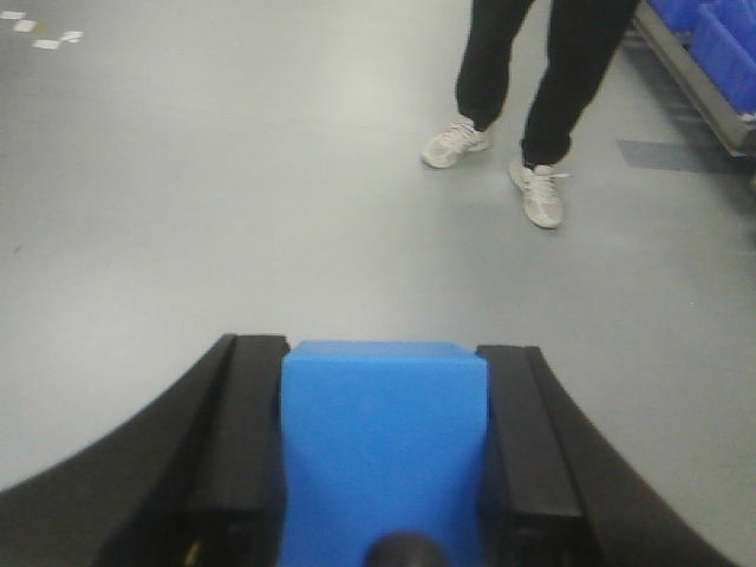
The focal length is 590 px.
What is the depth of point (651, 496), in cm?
7.8
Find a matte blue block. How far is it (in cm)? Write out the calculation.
Location: (383, 454)
Edge pixels: (283, 453), (482, 455)
Apparent size = √((482 − 283)² + (455 − 453)²) = 199 px
True size ≈ 3.4 cm
Distance = focal length × true size / apparent size = 590 × 3.4 / 199 = 10.1 cm
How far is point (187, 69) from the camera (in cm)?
202.3
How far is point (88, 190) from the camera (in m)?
1.465
